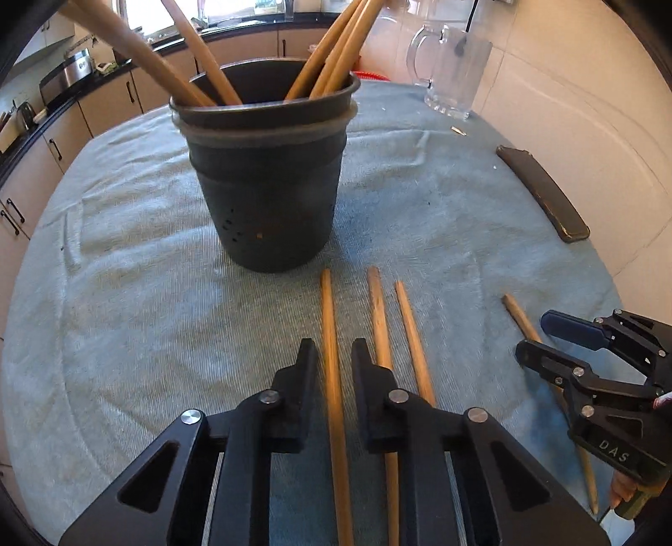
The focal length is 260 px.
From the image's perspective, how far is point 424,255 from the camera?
0.540 feet

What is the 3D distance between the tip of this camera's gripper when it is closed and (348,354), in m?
0.009

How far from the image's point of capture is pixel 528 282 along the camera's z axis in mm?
163

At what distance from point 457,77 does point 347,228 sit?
33.0cm

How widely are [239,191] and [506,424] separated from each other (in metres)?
0.185

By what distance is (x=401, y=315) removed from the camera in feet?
0.465

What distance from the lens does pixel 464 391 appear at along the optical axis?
121 mm

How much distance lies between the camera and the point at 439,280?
0.512ft

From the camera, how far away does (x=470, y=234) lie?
0.180 metres

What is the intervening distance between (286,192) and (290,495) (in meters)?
0.138

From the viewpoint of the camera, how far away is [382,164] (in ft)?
0.696

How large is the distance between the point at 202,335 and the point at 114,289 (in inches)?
3.33

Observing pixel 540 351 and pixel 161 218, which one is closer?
pixel 540 351

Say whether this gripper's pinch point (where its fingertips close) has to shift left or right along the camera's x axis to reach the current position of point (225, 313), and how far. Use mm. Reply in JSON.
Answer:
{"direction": "left", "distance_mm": 59}

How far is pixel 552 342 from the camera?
0.138 m

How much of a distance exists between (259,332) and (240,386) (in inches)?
1.19

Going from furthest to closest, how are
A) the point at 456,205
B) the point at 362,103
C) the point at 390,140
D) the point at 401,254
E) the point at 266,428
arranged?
the point at 362,103, the point at 390,140, the point at 456,205, the point at 401,254, the point at 266,428

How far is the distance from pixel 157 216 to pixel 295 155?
0.148 m

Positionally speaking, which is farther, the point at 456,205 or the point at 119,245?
the point at 456,205

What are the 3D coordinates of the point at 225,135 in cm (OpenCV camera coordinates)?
(-3.5, -4.7, 6.9)

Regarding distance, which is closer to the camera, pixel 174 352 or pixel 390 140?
pixel 174 352

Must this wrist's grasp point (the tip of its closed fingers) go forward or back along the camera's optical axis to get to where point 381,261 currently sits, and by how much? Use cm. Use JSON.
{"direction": "forward", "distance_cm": 2.9}

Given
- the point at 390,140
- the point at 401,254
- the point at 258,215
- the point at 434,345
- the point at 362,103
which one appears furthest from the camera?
the point at 362,103

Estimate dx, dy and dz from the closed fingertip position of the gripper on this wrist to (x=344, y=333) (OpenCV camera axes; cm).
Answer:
(0.6, -0.6, 0.4)

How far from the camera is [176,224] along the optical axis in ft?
0.530

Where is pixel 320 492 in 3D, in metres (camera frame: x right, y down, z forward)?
(-0.006, 0.100, 0.091)

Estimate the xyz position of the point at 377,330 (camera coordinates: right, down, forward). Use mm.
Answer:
(23, 26, 133)
